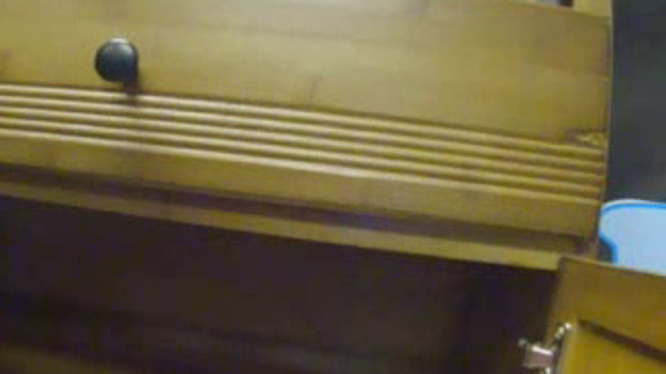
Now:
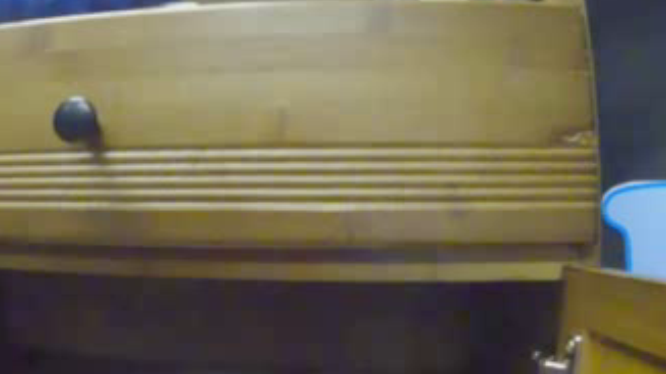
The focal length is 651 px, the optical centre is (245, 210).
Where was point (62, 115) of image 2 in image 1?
[104, 54]
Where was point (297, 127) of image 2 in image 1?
[328, 94]
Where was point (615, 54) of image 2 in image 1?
[630, 73]
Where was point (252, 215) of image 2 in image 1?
[274, 172]
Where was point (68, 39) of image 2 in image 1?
out of view
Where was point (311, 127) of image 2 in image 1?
[341, 96]
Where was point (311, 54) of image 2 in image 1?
[351, 27]
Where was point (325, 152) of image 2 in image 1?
[352, 120]
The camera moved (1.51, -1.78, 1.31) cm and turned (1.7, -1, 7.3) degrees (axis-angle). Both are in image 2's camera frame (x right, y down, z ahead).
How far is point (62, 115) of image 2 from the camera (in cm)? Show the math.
Match in image 1: (104, 54)
Lens distortion: too large to triangulate
Depth ≈ 33.0 cm
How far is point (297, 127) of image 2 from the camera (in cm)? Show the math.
Match in image 1: (328, 94)
Lens distortion: too large to triangulate
Depth ≈ 32.9 cm
